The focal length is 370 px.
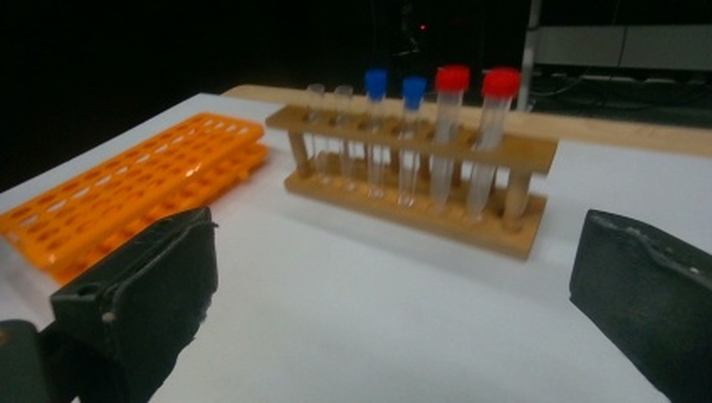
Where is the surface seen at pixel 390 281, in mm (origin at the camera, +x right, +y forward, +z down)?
(27, 277, 61)

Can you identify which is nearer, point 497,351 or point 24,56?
point 497,351

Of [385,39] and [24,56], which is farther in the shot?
[385,39]

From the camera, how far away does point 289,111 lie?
34.3 cm

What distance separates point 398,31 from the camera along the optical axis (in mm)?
1954

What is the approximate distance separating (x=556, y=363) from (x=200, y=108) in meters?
0.62

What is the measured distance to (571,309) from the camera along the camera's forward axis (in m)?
0.24

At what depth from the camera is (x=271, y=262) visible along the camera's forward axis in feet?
1.02

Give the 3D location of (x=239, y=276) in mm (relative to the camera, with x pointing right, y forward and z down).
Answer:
(-96, 302, 62)

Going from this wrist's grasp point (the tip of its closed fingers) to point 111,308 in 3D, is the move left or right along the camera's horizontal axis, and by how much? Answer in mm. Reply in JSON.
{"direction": "left", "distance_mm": 46}

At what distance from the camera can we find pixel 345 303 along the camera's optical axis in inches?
10.47

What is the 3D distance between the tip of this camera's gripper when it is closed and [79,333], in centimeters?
7.8

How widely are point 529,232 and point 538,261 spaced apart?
0.02 meters

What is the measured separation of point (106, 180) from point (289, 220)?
0.20 metres

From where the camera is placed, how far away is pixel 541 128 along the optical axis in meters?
0.46

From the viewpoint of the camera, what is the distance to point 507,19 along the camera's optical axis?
182.0 cm

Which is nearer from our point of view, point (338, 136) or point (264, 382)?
point (264, 382)

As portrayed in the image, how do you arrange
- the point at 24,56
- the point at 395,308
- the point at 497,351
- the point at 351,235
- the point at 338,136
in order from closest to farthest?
the point at 497,351 → the point at 395,308 → the point at 338,136 → the point at 351,235 → the point at 24,56

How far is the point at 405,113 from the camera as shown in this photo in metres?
0.27

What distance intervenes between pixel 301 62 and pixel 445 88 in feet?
5.07

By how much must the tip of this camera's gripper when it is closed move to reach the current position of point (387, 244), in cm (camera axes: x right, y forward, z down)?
(1.8, 19.6, 3.0)

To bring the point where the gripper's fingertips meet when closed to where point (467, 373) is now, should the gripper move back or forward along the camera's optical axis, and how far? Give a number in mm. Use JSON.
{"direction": "forward", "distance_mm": 102}

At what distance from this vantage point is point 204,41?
1.41 metres

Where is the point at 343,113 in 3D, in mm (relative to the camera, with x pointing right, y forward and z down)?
(-10, 303, -73)

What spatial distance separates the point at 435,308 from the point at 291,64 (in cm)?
160.9

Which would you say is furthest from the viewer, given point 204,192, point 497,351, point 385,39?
point 385,39

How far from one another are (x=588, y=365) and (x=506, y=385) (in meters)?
0.05
